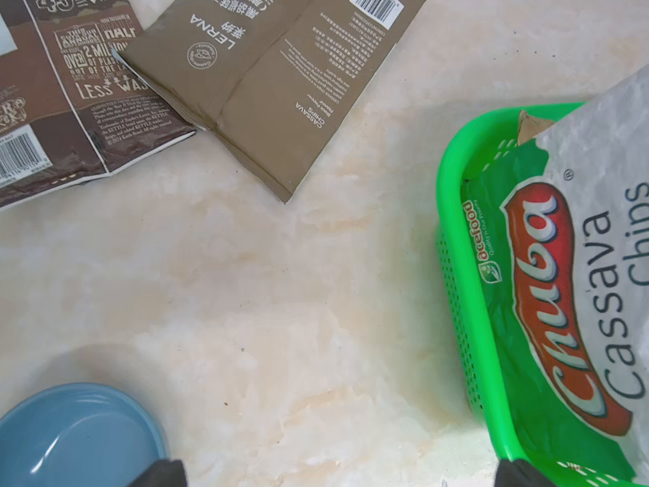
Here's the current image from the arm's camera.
Tell me the distance from the camera to pixel <383, 353>. Give it in cm. Digits only.
Answer:
28.7
Work out how far pixel <598, 10> is from the camera's viewpoint. Give it in cm. Digits only.
Answer:
42.7
pixel <528, 283> or pixel <435, 417> nearer to camera
Answer:
pixel <528, 283>
How far away from the viewer does pixel <554, 249> sit in cm? Digits only.
Answer:
19.4
